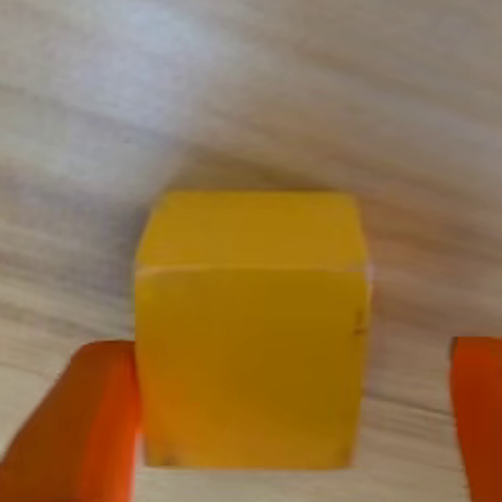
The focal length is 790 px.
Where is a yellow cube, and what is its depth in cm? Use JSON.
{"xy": [253, 283], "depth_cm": 12.3}
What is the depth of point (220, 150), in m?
0.16
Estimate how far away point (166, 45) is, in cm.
14.7
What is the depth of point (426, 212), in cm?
16.1
